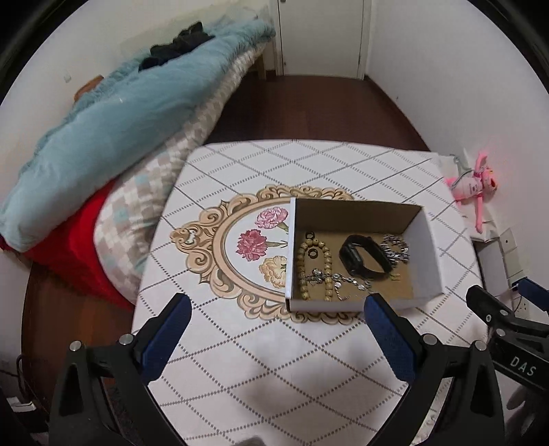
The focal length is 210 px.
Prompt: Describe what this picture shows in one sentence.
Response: Black gripper fingers reach over a table with a patterned white cover, on which an open box holds a beaded bracelet, a black band and some metallic jewellery-like items, with a bed to the left and a door in the background.

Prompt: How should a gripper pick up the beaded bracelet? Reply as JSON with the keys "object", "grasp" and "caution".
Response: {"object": "beaded bracelet", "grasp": "pinch a few beads on one side from above and lift straight up", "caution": "use light force so the string does not break, and avoid snagging the metallic items beside it"}

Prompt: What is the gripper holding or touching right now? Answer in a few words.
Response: Nothing; it is empty.

Prompt: Compare the depth of the table at (274, 360) and the spot at pixel (326, 64); which is closer to the camera? Answer in a sentence.
Response: The table at (274, 360) is nearer.

Prompt: how far past the floral medallion at (254, 243) is the spot at pixel (330, 135), depth-wise
Answer in a sentence.
Response: It's 0.820 m farther away.

Prompt: Estimate how far from the lens the open cardboard box at (429, 254) is. Tell me briefly.
Response: Somewhere near 0.208 m.

